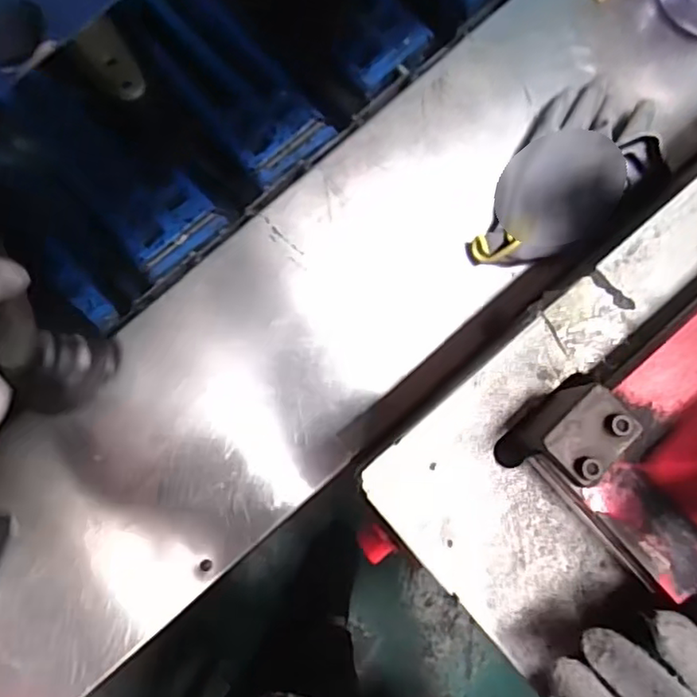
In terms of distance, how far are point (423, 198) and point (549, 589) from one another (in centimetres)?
35.7

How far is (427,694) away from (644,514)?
101.0 cm

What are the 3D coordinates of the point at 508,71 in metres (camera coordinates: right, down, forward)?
(0.152, -0.262, 0.598)

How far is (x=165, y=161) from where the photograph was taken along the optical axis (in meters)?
0.647

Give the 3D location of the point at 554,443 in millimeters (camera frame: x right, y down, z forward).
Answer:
(114, 53, 351)

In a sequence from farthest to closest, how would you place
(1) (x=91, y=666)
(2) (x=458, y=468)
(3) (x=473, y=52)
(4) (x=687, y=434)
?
1. (3) (x=473, y=52)
2. (1) (x=91, y=666)
3. (2) (x=458, y=468)
4. (4) (x=687, y=434)

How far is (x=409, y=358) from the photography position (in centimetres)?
57.2

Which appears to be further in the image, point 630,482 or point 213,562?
point 213,562

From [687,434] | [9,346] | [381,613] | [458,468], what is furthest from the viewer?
[381,613]

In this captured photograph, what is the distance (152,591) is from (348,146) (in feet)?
1.444

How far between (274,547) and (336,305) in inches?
29.44

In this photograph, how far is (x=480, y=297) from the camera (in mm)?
578

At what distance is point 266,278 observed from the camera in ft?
1.922

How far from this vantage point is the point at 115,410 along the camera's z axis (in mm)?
584

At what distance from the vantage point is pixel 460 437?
1.325 feet

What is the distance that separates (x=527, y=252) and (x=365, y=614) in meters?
0.930

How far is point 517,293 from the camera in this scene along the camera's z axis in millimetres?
568

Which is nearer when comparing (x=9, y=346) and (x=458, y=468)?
(x=458, y=468)

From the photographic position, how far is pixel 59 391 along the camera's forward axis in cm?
51.2

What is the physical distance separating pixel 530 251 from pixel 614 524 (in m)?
0.272

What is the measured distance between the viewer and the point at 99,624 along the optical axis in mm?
552

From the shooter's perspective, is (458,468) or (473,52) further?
(473,52)

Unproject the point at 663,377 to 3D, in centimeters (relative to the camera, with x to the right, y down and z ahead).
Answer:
(18.0, 1.7, 36.1)
